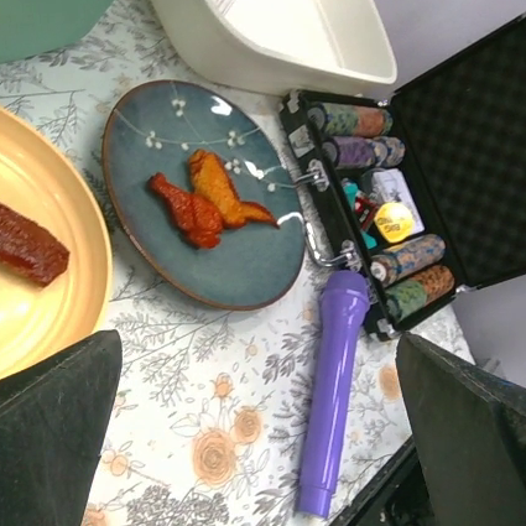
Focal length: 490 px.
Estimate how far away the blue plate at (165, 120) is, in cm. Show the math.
Real span ≈ 20.7 cm
Edge pixels: (133, 90), (274, 301)
Span in the image = √((274 - 133)² + (301 - 90)²) = 254 px
Depth = focal length · real span / span in the image = 490 · 20.7 / 254 = 39.9 cm
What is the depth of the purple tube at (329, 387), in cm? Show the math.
Real span ≈ 22.9 cm
Edge pixels: (306, 513), (351, 271)
Span in the image = √((351 - 306)² + (513 - 271)²) = 246 px
Depth = focal length · real span / span in the image = 490 · 22.9 / 246 = 45.6 cm
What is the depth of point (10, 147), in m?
0.312
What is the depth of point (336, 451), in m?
0.411
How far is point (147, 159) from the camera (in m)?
0.393
